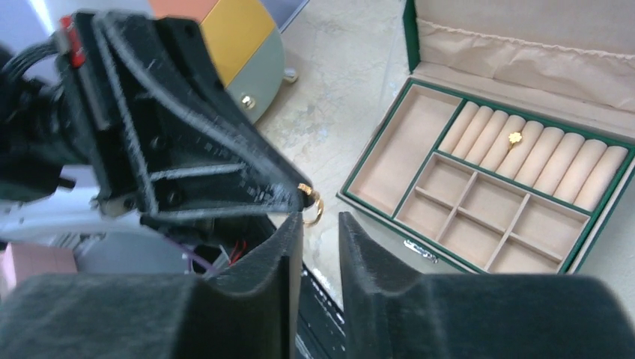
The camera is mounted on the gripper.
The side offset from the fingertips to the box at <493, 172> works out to 6.3 in to the right.
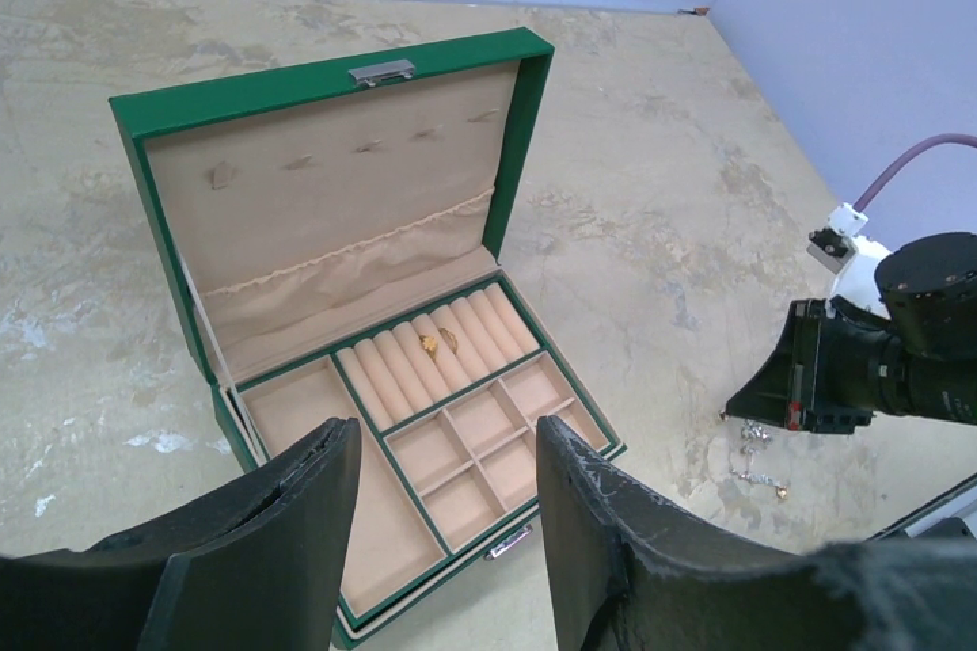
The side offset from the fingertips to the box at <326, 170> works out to 2.8 in to the left.
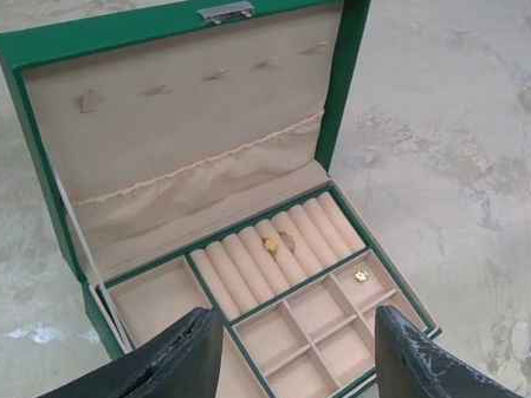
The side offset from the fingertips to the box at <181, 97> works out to 3.2 in to the left.
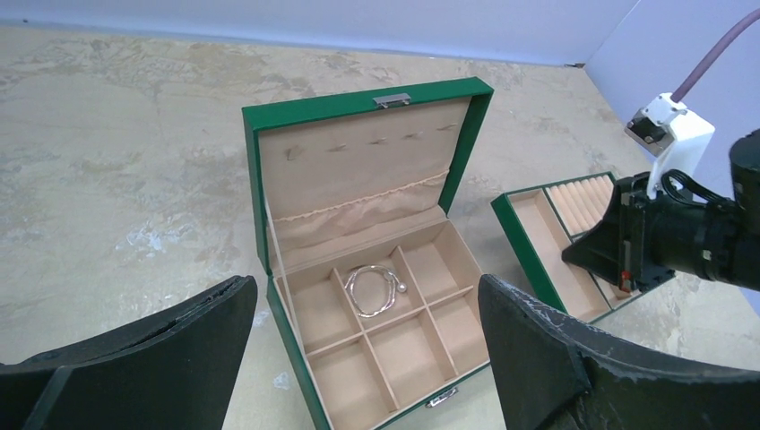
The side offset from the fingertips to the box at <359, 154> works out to 0.6 in to the left.
